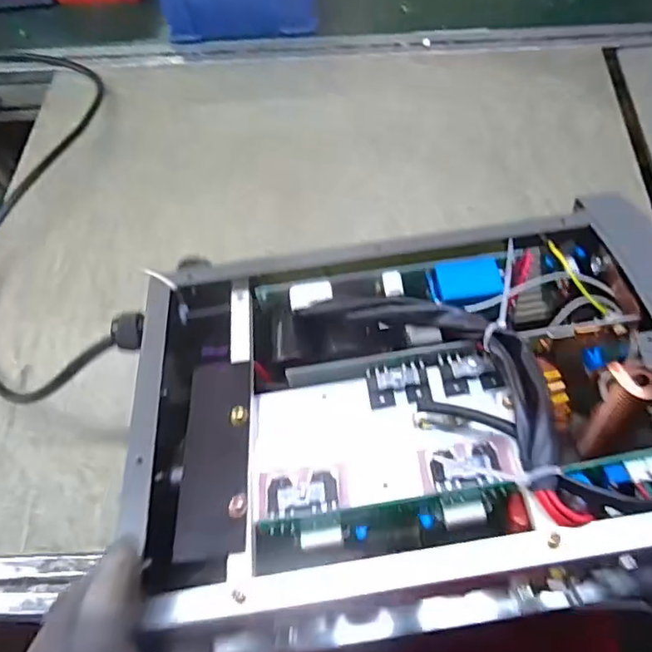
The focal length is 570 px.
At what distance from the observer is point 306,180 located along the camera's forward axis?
65.3 cm

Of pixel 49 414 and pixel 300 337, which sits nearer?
pixel 300 337

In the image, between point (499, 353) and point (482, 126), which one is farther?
point (482, 126)

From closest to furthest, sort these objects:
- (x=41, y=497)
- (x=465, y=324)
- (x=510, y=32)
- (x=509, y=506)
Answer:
(x=509, y=506)
(x=465, y=324)
(x=41, y=497)
(x=510, y=32)

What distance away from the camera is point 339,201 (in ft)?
2.07

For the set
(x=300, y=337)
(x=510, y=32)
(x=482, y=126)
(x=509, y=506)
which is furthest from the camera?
(x=510, y=32)

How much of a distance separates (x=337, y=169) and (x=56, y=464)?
40.9 cm

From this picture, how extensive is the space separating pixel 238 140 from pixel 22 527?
1.496ft

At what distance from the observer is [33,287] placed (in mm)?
612

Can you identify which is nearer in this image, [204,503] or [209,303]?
[204,503]

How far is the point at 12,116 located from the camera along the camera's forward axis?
34.02 inches

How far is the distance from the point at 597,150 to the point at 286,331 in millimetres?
453

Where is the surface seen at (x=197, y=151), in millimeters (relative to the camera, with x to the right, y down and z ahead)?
(-146, -201, 684)

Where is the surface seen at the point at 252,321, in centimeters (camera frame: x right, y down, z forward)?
(-5.0, -0.3, 40.7)

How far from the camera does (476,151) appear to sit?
0.64m

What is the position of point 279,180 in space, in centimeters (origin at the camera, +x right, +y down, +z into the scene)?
(-5.0, -16.4, 65.6)

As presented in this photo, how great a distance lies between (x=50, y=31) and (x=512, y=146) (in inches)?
29.28

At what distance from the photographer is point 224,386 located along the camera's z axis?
0.35m

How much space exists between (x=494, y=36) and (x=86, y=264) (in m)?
0.58

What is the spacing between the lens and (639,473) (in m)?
0.29

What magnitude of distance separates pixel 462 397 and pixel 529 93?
497 millimetres

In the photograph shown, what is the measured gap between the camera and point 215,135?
0.70 metres

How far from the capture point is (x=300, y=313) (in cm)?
38.0
